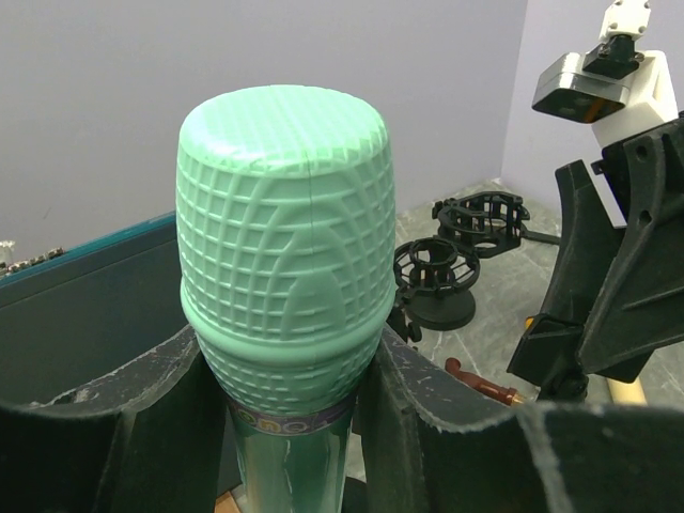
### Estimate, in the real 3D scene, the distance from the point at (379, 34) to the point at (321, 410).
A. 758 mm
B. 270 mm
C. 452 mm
A

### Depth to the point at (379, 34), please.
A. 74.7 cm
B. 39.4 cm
A

